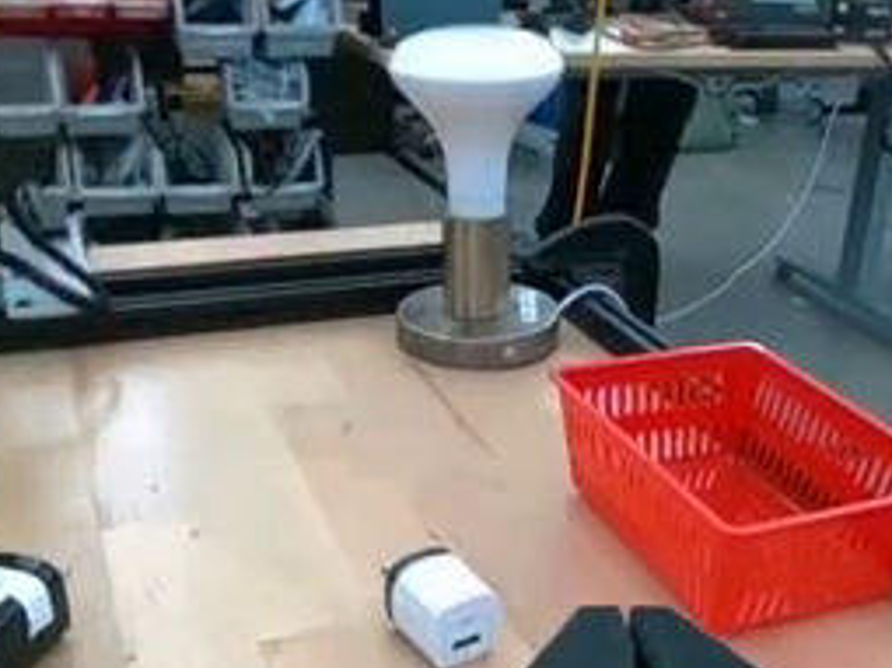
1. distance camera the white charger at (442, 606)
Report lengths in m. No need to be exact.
0.40 m
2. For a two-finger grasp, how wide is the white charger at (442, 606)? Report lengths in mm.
33 mm
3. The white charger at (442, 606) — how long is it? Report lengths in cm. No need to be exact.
5 cm
